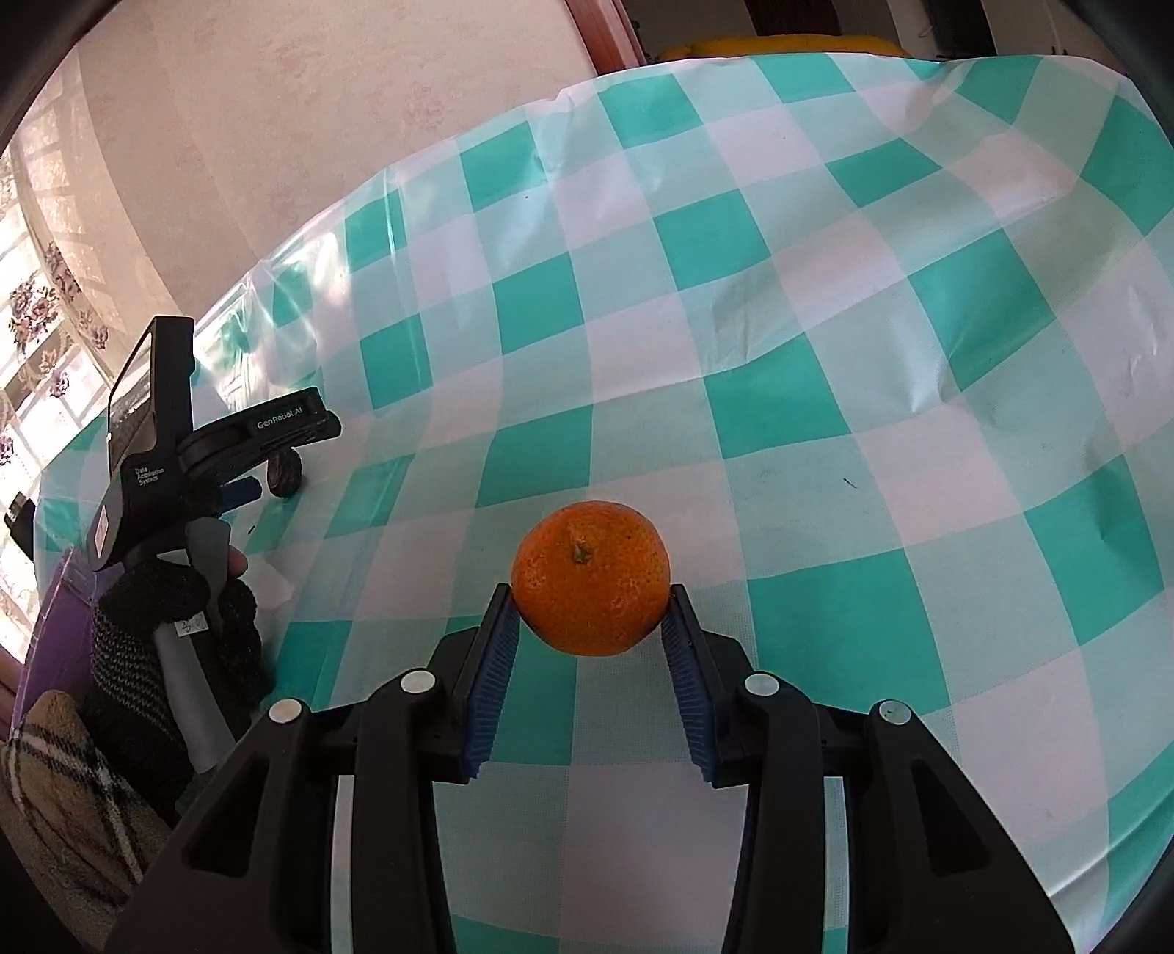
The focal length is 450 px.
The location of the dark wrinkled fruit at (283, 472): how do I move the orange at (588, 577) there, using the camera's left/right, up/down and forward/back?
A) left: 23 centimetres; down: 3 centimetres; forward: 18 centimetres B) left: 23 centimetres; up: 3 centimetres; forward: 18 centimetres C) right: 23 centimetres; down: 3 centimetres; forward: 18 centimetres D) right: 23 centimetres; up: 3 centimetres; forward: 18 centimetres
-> B
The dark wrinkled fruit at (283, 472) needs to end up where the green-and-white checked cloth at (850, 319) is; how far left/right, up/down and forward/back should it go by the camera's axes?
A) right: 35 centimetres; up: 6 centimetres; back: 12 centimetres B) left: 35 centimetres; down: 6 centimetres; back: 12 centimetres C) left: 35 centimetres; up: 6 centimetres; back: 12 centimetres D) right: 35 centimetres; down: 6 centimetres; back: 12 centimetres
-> A
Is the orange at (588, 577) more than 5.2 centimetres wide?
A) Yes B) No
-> B
